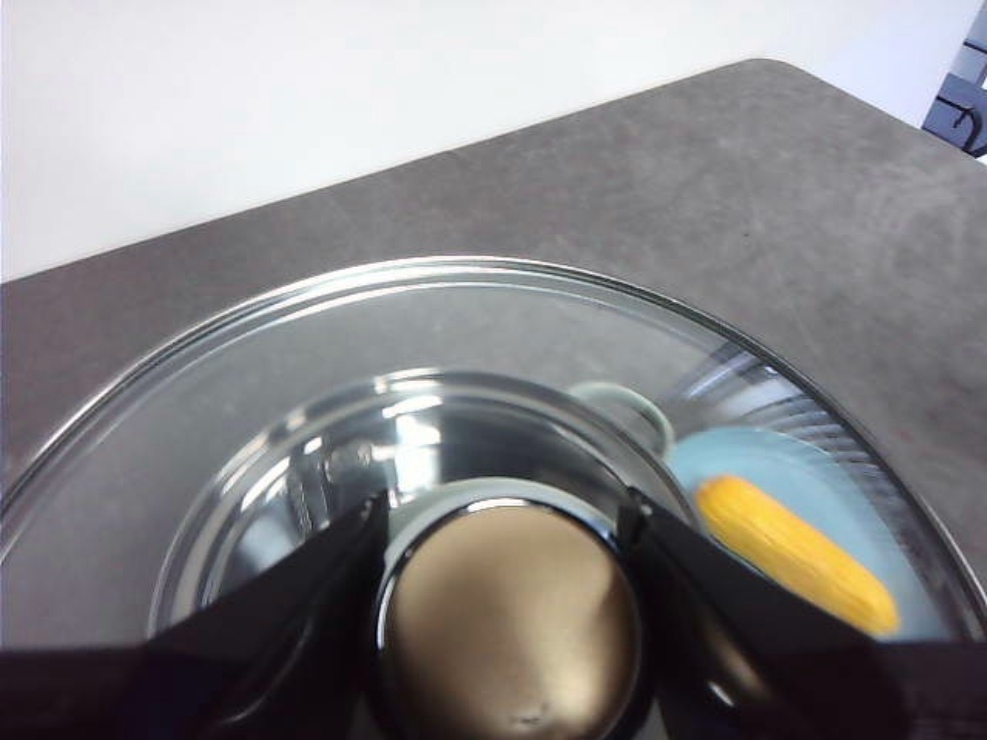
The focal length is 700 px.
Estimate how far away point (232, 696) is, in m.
0.070
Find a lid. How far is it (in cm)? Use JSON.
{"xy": [344, 386], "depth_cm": 19.7}
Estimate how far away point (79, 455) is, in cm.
17.4
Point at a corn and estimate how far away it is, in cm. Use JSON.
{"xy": [779, 543], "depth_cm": 45.5}
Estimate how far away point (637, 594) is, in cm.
10.9
